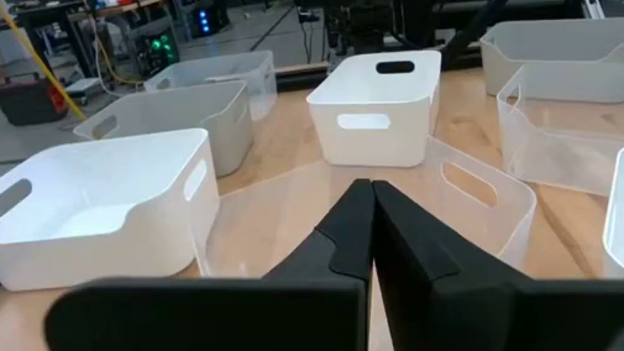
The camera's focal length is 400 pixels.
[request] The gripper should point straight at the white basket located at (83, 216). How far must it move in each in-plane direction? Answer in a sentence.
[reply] You'd go 28.5 centimeters left and 18.1 centimeters down.
